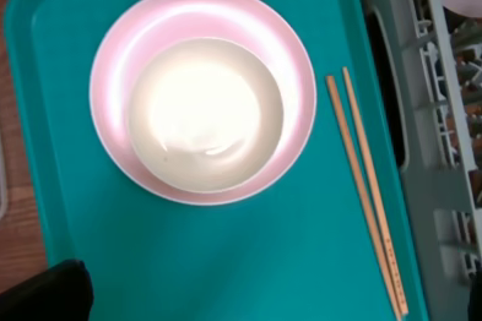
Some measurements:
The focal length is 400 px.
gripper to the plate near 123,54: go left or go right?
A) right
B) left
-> B
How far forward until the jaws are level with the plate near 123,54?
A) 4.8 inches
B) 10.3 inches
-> B
